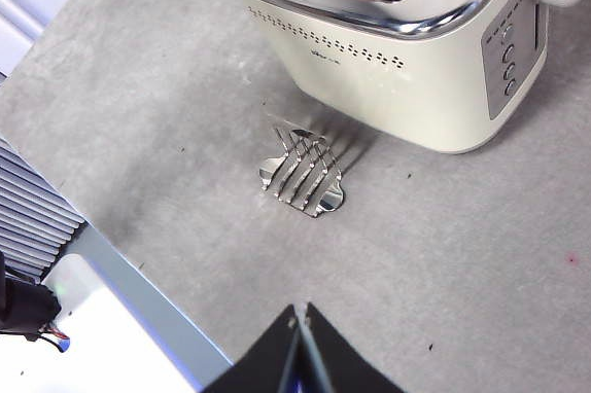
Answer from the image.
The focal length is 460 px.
so is the toaster left of the tool tip or what
Answer yes or no. no
How far does the hand need to go straight ahead to be even with the toaster? Give it in centimetres. about 23.1 centimeters
which way in the cam pic up or down so the jaws face the toaster up
